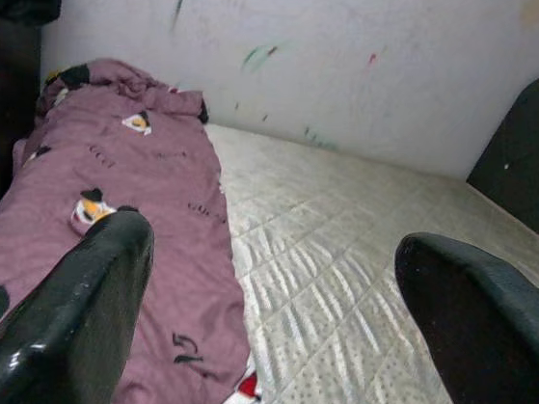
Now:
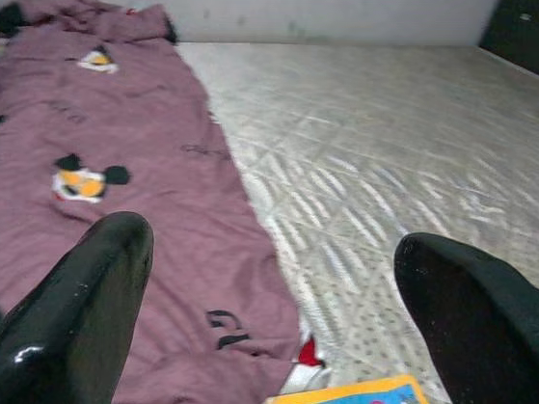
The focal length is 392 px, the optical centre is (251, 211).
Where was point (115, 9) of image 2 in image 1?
[162, 86]
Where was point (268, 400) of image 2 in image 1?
out of view
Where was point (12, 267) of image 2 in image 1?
[25, 263]
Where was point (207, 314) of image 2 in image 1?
[173, 335]
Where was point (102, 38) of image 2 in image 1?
[146, 106]
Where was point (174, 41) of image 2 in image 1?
[204, 121]
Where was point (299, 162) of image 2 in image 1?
[284, 239]
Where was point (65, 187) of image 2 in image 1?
[84, 213]
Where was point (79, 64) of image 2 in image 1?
[122, 121]
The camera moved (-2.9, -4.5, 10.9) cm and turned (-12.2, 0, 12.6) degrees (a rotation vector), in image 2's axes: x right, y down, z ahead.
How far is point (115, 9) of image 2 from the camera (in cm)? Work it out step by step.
Same point in image 1: (162, 86)
Lens distortion: small
Corrected for the turn = (162, 86) rotated by (12.2, 0, -12.6) degrees = (117, 12)
Parallax in y = 12 - 9 = 3 px, too small to triangulate
Estimated depth ≈ 111.3 cm
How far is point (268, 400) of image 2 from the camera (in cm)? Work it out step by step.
Same point in image 1: out of view, so can't triangulate
Estimated depth ≈ 38.6 cm
